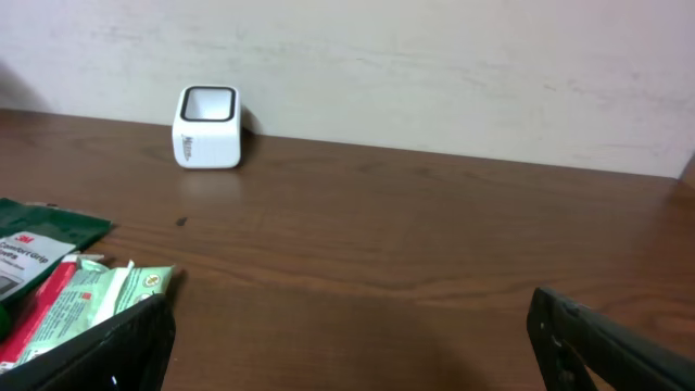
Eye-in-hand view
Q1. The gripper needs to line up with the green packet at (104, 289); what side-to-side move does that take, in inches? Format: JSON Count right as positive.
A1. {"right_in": -7.3}

